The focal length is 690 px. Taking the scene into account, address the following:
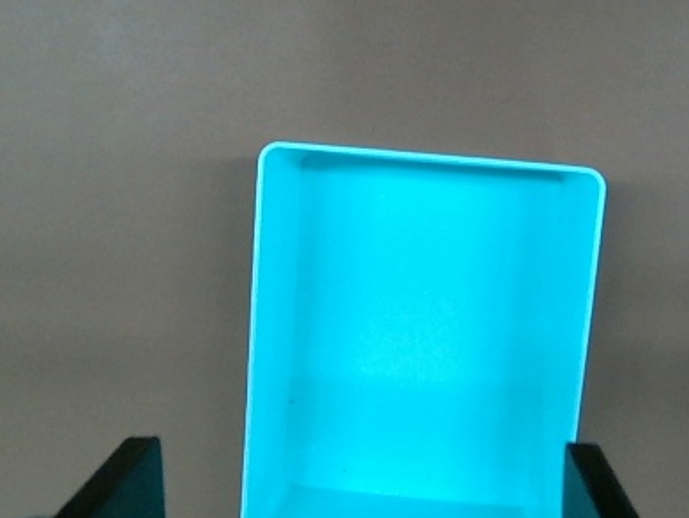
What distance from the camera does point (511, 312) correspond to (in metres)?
0.541

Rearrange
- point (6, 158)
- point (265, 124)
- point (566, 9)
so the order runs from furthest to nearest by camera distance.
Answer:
point (6, 158) > point (265, 124) > point (566, 9)

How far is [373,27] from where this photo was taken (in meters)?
0.520

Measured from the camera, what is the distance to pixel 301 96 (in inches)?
21.17

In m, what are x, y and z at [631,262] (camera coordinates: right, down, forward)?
(0.227, 0.003, 0.522)

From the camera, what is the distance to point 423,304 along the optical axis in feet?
1.808

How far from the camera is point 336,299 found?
1.837 ft

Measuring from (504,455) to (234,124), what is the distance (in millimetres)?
346

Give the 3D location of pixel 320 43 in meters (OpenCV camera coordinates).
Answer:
(-0.018, -0.169, 0.528)

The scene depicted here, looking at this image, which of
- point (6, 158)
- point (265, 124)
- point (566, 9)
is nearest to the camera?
point (566, 9)

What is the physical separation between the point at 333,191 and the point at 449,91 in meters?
0.121

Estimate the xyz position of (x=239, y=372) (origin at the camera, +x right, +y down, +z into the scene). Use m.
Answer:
(-0.085, 0.093, 0.586)

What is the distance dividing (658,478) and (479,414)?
0.512 ft

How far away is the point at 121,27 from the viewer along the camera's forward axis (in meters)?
0.550

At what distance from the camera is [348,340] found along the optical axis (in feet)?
1.853

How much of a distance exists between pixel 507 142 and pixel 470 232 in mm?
77

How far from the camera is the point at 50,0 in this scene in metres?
0.554

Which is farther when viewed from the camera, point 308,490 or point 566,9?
point 308,490

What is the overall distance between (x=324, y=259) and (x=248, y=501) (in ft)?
0.607

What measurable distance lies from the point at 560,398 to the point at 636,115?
22.2 centimetres

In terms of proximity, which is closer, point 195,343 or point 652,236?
point 652,236

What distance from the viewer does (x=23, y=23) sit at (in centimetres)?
56.1
